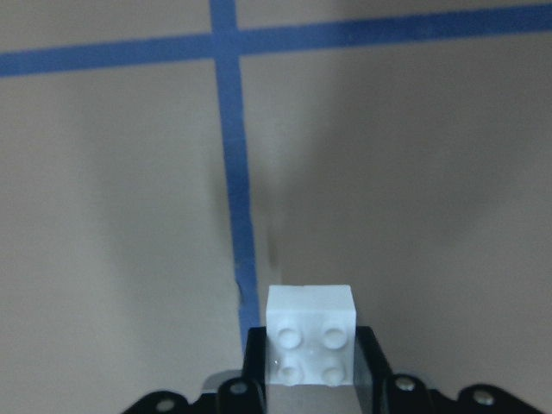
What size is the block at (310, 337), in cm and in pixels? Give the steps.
Actual size ≈ 3.6 cm
Edges: (310, 285), (310, 384)
Size in the image = 384 - 285 = 99 px
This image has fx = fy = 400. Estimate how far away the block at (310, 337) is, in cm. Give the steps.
Distance = focal length * actual size / size in the image = 400 * 3.6 / 99 = 14.5 cm
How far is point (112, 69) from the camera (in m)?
0.17
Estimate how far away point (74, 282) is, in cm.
19.5
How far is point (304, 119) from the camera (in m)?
0.16
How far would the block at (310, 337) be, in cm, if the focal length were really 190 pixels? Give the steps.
Distance = focal length * actual size / size in the image = 190 * 3.6 / 99 = 6.9 cm
